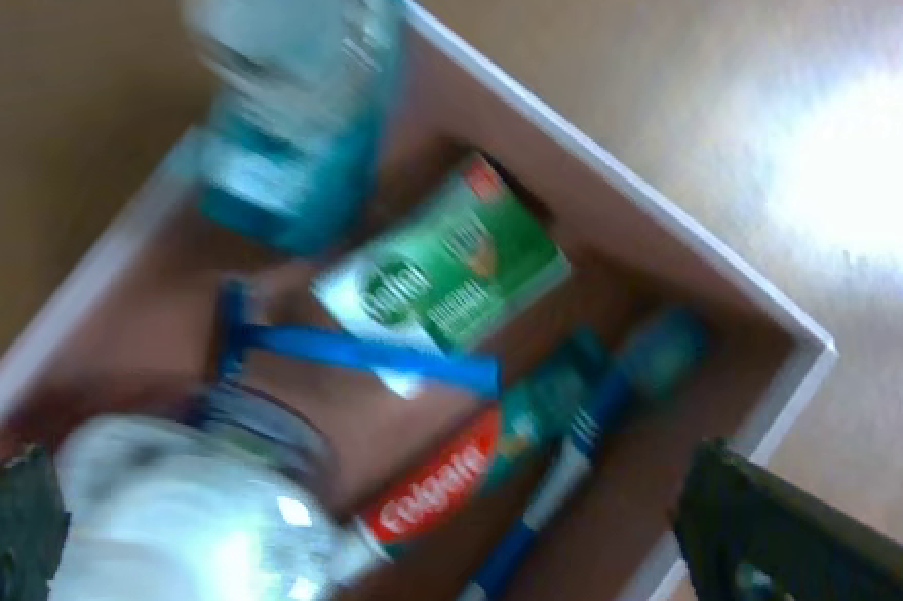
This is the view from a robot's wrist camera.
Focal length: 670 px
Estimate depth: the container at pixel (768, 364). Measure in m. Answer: 0.219 meters
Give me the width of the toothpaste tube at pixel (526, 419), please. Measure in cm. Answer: 2.6 centimeters
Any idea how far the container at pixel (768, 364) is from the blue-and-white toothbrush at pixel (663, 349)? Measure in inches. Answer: 2.1 inches
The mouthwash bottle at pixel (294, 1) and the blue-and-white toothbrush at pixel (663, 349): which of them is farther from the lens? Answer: The blue-and-white toothbrush
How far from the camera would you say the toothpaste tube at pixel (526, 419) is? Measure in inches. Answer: 10.7 inches
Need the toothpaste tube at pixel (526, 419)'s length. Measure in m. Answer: 0.142 meters
